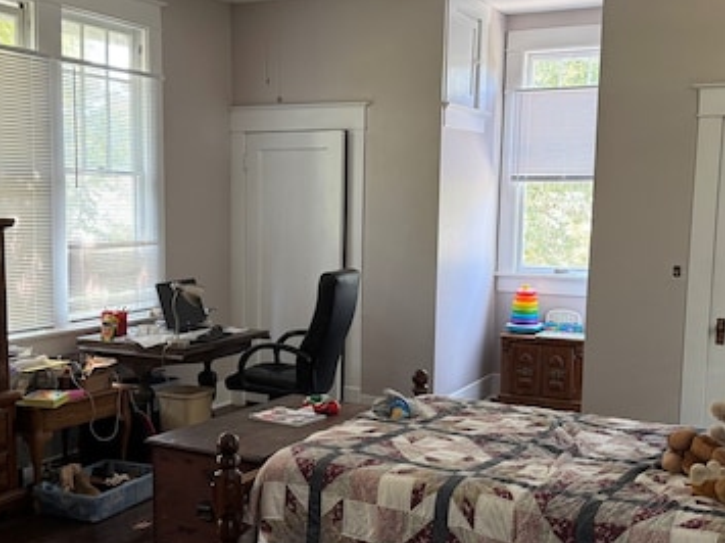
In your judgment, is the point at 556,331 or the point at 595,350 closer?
the point at 595,350

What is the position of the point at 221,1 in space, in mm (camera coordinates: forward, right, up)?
(6427, -1014, 1944)

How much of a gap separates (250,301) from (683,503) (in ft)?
14.6

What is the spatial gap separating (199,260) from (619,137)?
2998mm

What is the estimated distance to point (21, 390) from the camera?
442cm

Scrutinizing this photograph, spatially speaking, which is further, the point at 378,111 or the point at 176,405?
the point at 378,111

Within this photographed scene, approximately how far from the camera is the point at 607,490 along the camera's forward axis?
8.62 ft

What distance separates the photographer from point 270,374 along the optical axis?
5277mm

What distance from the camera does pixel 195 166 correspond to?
6.26 m

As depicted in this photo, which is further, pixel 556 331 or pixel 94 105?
pixel 556 331

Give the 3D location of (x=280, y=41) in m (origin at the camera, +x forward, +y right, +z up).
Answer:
(6.38, -0.58, 1.64)

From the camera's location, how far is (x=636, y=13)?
5.09 meters

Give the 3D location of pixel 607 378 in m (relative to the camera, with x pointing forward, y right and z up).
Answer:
(5.31, 1.49, -0.65)

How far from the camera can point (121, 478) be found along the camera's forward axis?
15.3 feet

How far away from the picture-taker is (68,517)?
4.28m

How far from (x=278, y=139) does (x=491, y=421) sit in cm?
351

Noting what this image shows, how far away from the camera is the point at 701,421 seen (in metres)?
5.05

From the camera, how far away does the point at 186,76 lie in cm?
616

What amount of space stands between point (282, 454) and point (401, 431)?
20.1 inches

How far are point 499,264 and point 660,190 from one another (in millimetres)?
2100

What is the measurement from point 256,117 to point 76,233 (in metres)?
1.74
